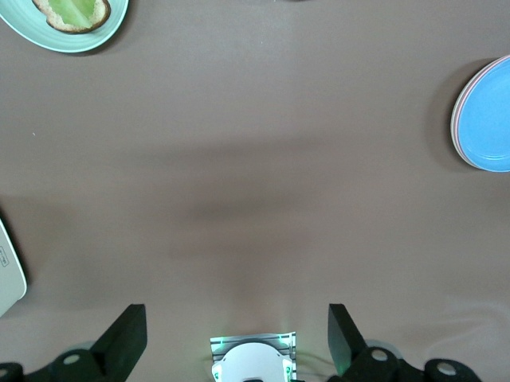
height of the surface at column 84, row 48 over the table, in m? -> 0.016
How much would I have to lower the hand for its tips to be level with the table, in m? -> 0.402
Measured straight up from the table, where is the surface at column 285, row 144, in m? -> 0.000
